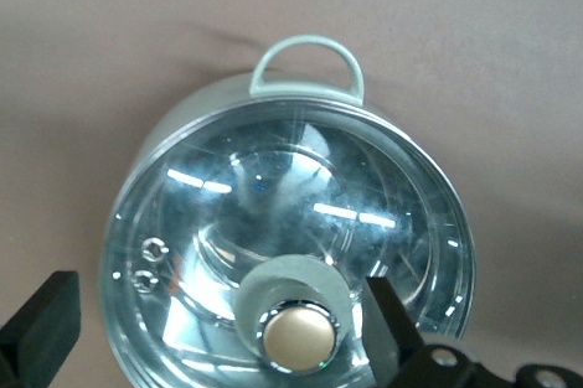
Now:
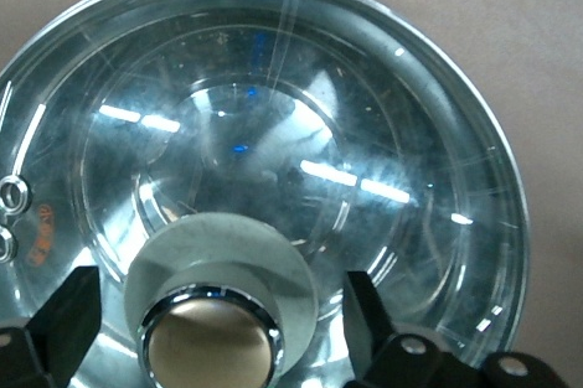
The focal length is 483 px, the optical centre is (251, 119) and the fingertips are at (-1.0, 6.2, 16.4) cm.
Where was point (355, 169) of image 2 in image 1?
[355, 206]
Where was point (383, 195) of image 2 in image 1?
[376, 223]
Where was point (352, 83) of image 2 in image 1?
[351, 149]
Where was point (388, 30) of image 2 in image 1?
[379, 128]
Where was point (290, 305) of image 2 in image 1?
[337, 307]
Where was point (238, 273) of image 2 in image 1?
[308, 290]
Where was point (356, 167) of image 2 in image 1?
[355, 205]
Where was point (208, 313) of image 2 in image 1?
[295, 316]
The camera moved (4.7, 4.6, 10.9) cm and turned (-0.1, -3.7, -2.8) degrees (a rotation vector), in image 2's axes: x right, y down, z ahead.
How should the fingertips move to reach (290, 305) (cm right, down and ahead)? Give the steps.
Match in image 1: (337, 307)
Lens distortion: small
Without the rotation = (337, 307) rotated by (0.1, 3.7, 2.8) degrees = (360, 313)
Disparity in x = 360 - 290 = 70 px
Pixels from centre = 360 - 251 = 109 px
Depth = (focal length × move right - pixels from centre × move ahead) / disparity = (483 × 4.7 - 109 × 10.9) / 70 = (2270.1 - 1188.1) / 70 = 1082 / 70 = 15.5 cm
Right of the camera = (x - centre x) × depth / focal length = (290 - 251) × 15.5 / 483 = 1.3 cm
Down from the camera = (y - centre y) × depth / focal length = (305 - 119) × 15.5 / 483 = 6.0 cm
Offset = (right, down, depth) - fingertips = (1.3, 6.0, 15.5) - (-1.0, 6.2, 16.4) = (2.3, -0.2, -0.9) cm
Between the fingers? maybe
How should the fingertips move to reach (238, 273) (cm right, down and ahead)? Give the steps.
Match in image 1: (308, 290)
Lens distortion: small
Without the rotation = (308, 290) rotated by (0.1, 3.7, 2.8) degrees = (331, 294)
Disparity in x = 331 - 238 = 93 px
Pixels from centre = 331 - 251 = 80 px
Depth = (focal length × move right - pixels from centre × move ahead) / disparity = (483 × 4.7 - 80 × 10.9) / 93 = (2270.1 - 872) / 93 = 1398.1 / 93 = 15.0 cm
Right of the camera = (x - centre x) × depth / focal length = (238 - 251) × 15.0 / 483 = -0.4 cm
Down from the camera = (y - centre y) × depth / focal length = (273 - 119) × 15.0 / 483 = 4.8 cm
Offset = (right, down, depth) - fingertips = (-0.4, 4.8, 15.0) - (-1.0, 6.2, 16.4) = (0.6, -1.4, -1.4) cm
Between the fingers? maybe
